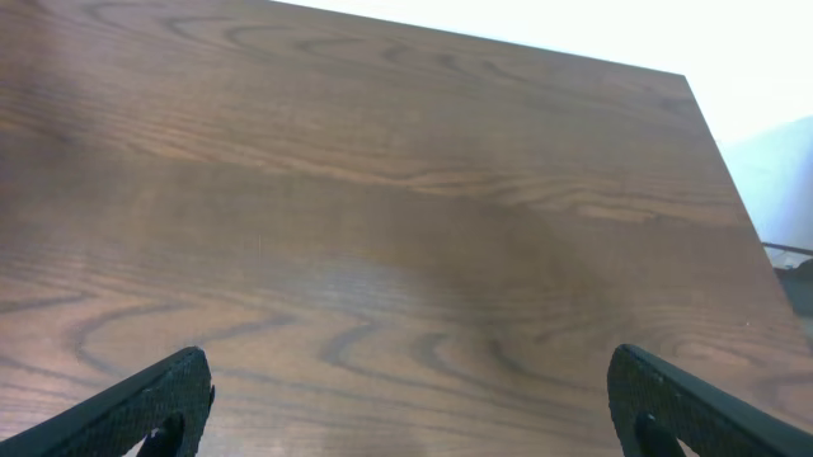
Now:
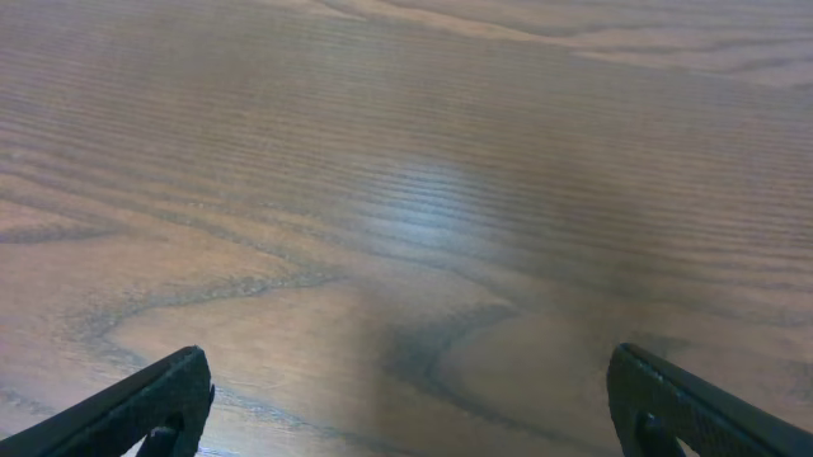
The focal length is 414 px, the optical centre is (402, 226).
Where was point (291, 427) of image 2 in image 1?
[276, 385]
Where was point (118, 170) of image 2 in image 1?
[175, 272]
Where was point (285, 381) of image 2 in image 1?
[271, 367]
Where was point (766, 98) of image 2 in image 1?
[504, 212]
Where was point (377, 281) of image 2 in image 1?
[311, 319]
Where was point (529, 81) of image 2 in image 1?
[386, 209]
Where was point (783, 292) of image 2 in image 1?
[492, 310]
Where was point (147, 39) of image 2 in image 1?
[177, 193]
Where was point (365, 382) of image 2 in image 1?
[307, 364]
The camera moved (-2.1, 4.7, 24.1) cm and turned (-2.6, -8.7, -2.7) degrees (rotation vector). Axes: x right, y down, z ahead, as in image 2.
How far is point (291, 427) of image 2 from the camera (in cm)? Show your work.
Same point in image 1: (276, 385)
Lens distortion: small
With the camera's turn undone = (276, 385) rotated by (2.6, 8.7, 2.7) degrees = (337, 354)
Disparity in y = 354 - 427 = -73 px
Pixels from centre = 354 - 226 = 128 px
Depth = (focal length * move down - pixels from centre * move ahead) / disparity = (414 * 4.7 - 128 * 24.1) / (-73) = (1945.8 - 3084.8) / (-73) = -1139 / (-73) = 15.6 cm
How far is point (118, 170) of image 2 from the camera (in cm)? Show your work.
Same point in image 1: (175, 272)
Lens distortion: small
With the camera's turn undone = (175, 272) rotated by (2.6, 8.7, 2.7) degrees = (250, 242)
Disparity in x = 250 - 118 = 132 px
Pixels from centre = 250 - 402 = -152 px
Depth = (focal length * move right - pixels from centre * move ahead) / disparity = (414 * (-2.1) - (-152) * 24.1) / 132 = (-869.4 - (-3663.2)) / 132 = 2793.8 / 132 = 21.2 cm
